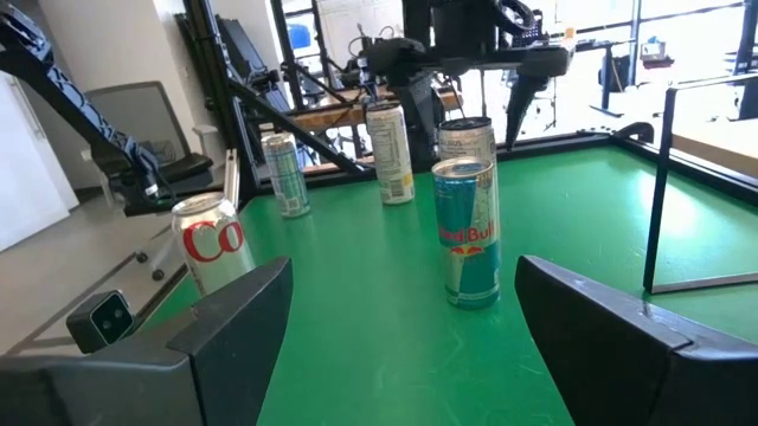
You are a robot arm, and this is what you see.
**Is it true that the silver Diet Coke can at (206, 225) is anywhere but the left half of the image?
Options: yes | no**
no

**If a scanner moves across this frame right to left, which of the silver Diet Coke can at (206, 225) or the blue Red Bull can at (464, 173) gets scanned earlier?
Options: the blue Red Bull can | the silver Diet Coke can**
the blue Red Bull can

